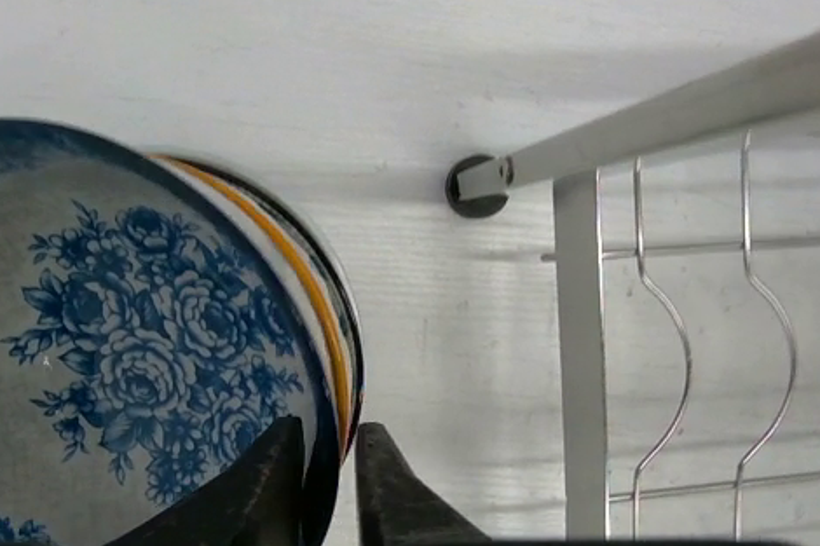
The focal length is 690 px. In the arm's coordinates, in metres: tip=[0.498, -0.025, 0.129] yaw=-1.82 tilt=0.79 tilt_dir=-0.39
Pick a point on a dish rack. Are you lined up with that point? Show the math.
Dish rack: at (737, 257)
Going straight down, the gripper lands at: (328, 437)
Offset right in the image ≈ 0.176 m
Offset up in the image ≈ 0.046 m
Image right, in the arm's axes = (cos(yaw), sin(yaw)) = (cos(-1.82), sin(-1.82)) = (-0.247, -0.969)
Image up, in the arm's axes = (-sin(yaw), cos(yaw)) = (0.969, -0.247)
Move = offset right · image right + offset up · image up = 0.176 · (-0.247, -0.969) + 0.046 · (0.969, -0.247) = (0.001, -0.182) m
Goal = tip + move = (0.498, -0.025) + (0.001, -0.182) = (0.499, -0.207) m
Length of the move = √(0.001² + (-0.182)²) = 0.182 m
Lined up (within 0.02 m)? 0.182 ≥ 0.02, so no
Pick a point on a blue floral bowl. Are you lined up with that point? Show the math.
Blue floral bowl: at (61, 341)
Going straight down, the gripper lands at: (328, 437)
Offset right in the image ≈ -0.064 m
Offset up in the image ≈ 0.019 m
Image right, in the arm's axes = (cos(yaw), sin(yaw)) = (cos(-1.82), sin(-1.82)) = (-0.247, -0.969)
Image up, in the arm's axes = (-sin(yaw), cos(yaw)) = (0.969, -0.247)
Move = offset right · image right + offset up · image up = -0.064 · (-0.247, -0.969) + 0.019 · (0.969, -0.247) = (0.034, 0.057) m
Goal = tip + move = (0.498, -0.025) + (0.034, 0.057) = (0.532, 0.032) m
Length of the move = √(0.034² + 0.057²) = 0.066 m
Lined up (within 0.02 m)? 0.066 ≥ 0.02, so no
